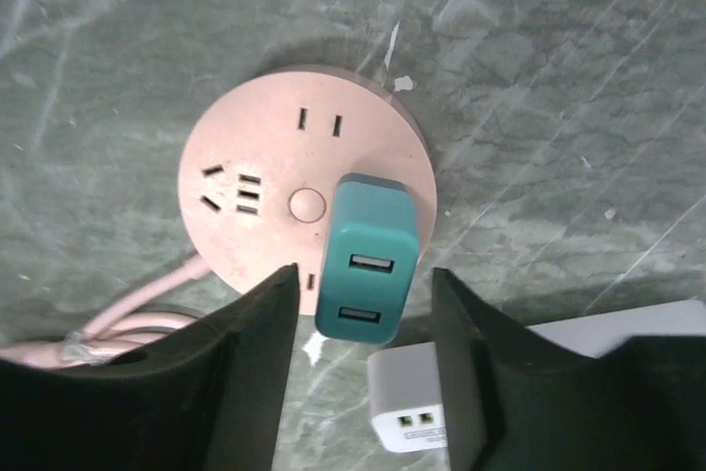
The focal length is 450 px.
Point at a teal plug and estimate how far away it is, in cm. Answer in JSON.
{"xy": [371, 252], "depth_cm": 12.5}
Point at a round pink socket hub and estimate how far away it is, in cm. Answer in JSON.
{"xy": [307, 126], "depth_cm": 16.0}
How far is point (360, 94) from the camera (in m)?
0.156
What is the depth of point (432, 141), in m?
0.194
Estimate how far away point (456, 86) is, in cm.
18.5
